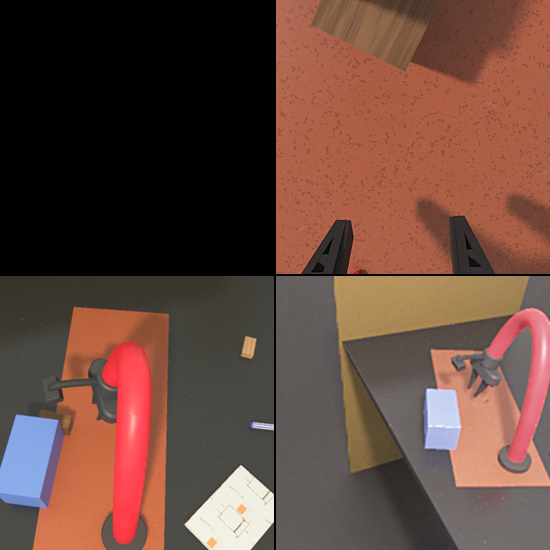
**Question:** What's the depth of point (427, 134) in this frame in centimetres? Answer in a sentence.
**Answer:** Along the camera's viewing axis, point (427, 134) is 16.7 centimeters out.

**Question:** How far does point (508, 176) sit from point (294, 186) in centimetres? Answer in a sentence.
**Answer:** The direct distance between point (294, 186) and point (508, 176) works out to 9.7 centimeters.

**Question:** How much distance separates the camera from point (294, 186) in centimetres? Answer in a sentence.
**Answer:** The camera is separated from point (294, 186) by 17.0 centimeters.

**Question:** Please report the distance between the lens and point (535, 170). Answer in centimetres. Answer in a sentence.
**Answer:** From the viewpoint of this photo, point (535, 170) is 17.6 centimeters away.

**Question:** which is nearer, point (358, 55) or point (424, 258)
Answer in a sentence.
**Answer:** Of point (358, 55) and point (424, 258), the one in front from the camera's view is point (358, 55).

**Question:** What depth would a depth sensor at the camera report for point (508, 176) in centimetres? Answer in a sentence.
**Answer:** By my estimate, point (508, 176) is 17.6 centimeters from the camera.

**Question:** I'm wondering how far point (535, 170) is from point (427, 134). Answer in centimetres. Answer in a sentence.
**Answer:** Point (427, 134) and point (535, 170) are 5.4 centimeters apart.

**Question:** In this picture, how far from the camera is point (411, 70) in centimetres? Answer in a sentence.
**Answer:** Looking through the camera, point (411, 70) is about 15.8 centimeters away.

